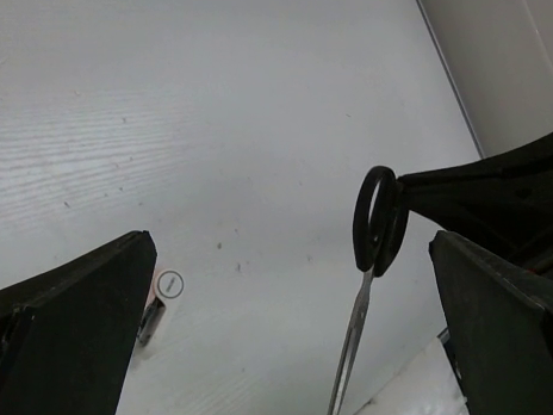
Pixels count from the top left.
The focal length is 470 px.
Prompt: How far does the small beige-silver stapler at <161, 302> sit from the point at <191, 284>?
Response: Approx. 0.046 m.

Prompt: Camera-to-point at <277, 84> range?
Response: Approx. 0.528 m.

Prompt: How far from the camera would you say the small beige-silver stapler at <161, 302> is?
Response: Approx. 0.357 m.

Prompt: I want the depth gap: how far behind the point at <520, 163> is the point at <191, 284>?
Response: Approx. 0.157 m.

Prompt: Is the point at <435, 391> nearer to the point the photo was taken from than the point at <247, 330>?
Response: No.

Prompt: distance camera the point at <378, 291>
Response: Approx. 0.540 m.

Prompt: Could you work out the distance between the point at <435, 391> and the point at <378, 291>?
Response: Approx. 0.142 m.

